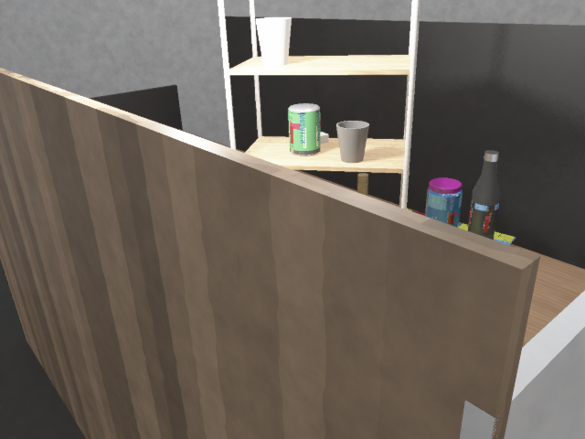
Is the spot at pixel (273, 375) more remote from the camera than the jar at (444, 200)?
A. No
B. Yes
A.
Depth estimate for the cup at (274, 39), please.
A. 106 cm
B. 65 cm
A.
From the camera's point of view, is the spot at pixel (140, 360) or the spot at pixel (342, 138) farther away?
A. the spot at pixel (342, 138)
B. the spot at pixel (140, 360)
A.
